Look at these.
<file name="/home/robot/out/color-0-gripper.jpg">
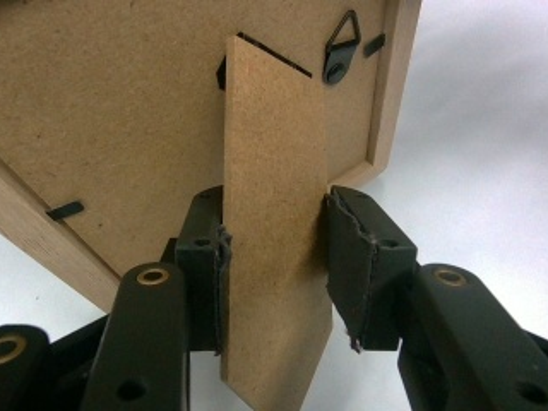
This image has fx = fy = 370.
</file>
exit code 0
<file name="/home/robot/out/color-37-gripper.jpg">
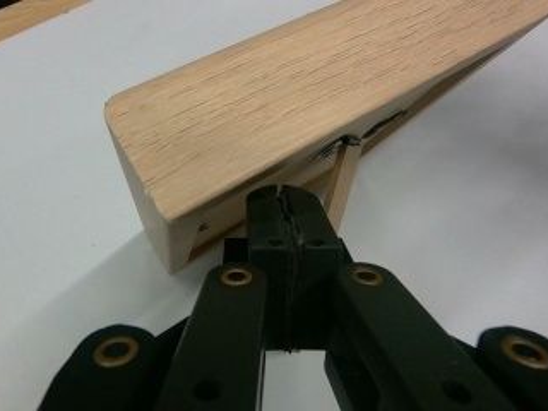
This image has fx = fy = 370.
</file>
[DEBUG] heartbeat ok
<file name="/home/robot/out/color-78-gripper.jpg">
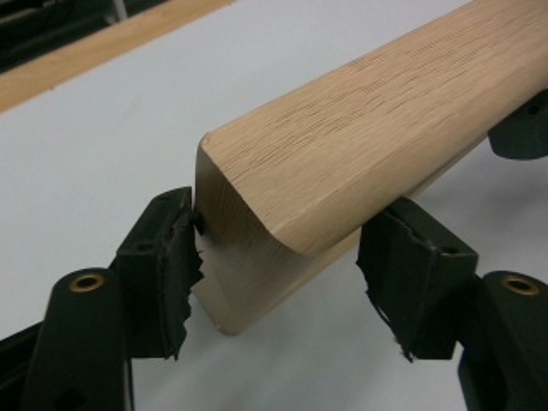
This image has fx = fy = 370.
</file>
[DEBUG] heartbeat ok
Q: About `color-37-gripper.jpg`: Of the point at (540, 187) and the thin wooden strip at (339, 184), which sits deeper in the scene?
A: The point at (540, 187).
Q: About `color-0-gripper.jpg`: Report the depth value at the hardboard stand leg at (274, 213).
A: Approximately 80 mm.
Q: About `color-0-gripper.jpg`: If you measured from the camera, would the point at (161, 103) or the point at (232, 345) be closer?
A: The point at (232, 345).
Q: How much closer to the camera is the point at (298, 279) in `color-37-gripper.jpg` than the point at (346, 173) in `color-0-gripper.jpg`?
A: 76 mm.
